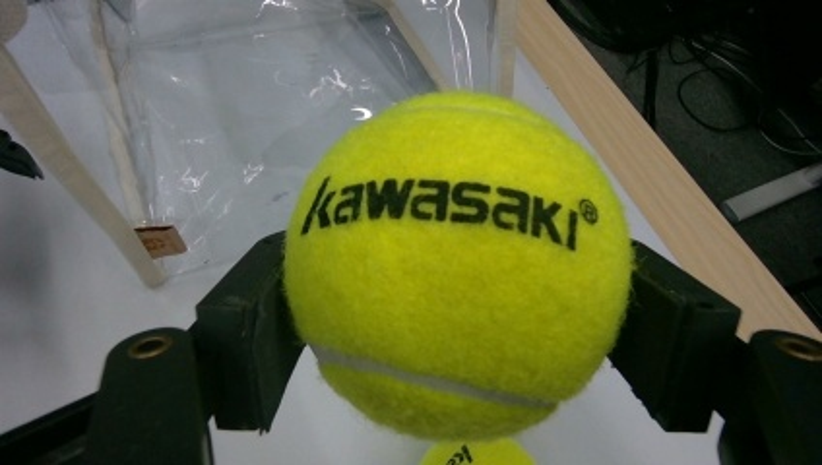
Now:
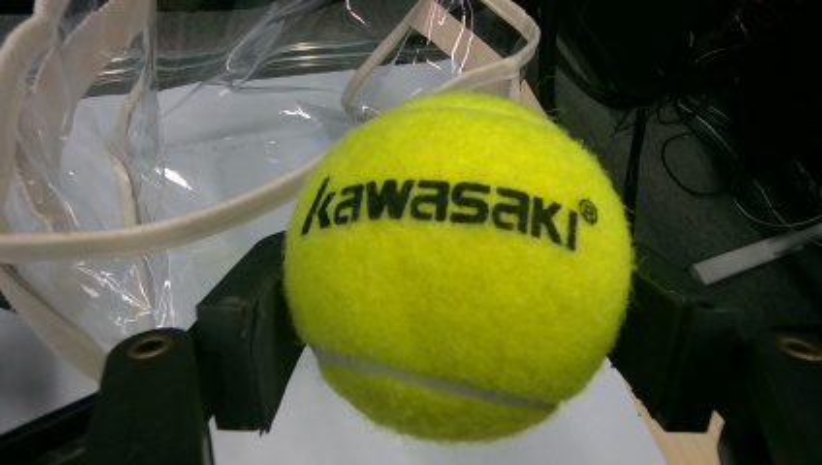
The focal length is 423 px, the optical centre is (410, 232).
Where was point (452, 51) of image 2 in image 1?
out of view
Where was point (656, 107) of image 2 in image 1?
[667, 48]
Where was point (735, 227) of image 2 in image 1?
[765, 160]
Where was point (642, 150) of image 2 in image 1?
[657, 92]
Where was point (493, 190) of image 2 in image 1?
moved
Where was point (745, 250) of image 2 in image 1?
[779, 182]
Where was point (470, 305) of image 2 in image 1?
moved
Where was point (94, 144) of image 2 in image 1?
[72, 42]
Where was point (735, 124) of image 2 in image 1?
[755, 57]
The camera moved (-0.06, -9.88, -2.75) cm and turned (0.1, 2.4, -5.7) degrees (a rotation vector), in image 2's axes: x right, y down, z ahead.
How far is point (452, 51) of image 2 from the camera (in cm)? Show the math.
In image 1: out of view, so can't triangulate
Depth ≈ 32.9 cm
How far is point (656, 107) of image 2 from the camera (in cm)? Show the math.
In image 1: (667, 48)
Lens distortion: small
Without the rotation = (667, 48) rotated by (-0.1, -2.4, 5.7) degrees = (660, 78)
Parallax in y = 78 - 107 = -29 px
Pixels from centre = 78 - 232 = -154 px
Depth = (focal length · move down - pixels from centre · move ahead) / parallax = (423 · (-9.88) - (-154) · (-2.75)) / (-29) = (-4179.24 - 423.5) / (-29) = -4602.74 / (-29) = 158.7 cm
